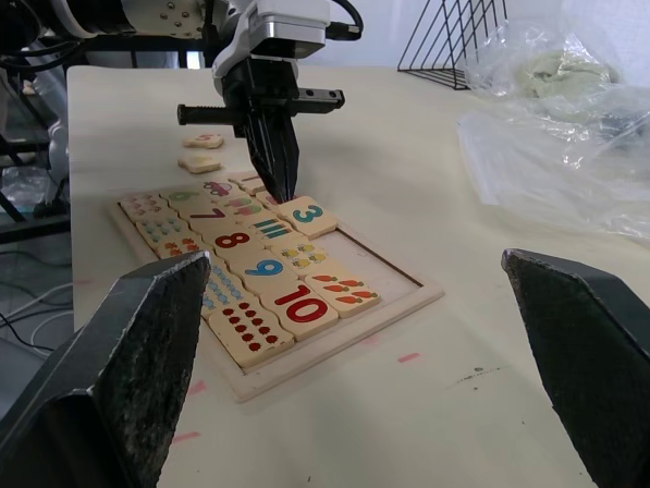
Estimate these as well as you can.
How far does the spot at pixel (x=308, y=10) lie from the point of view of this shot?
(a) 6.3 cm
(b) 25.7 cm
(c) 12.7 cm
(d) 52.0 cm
(b) 25.7 cm
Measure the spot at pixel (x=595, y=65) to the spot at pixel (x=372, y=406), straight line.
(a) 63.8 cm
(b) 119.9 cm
(a) 63.8 cm
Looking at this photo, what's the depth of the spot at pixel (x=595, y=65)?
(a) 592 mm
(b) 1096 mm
(a) 592 mm
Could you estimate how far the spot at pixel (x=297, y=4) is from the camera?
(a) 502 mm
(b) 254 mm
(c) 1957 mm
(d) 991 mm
(b) 254 mm
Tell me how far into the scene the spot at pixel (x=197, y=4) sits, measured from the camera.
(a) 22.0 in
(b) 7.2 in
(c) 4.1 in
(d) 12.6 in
(d) 12.6 in
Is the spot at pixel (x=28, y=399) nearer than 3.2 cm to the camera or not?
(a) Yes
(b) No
(b) No
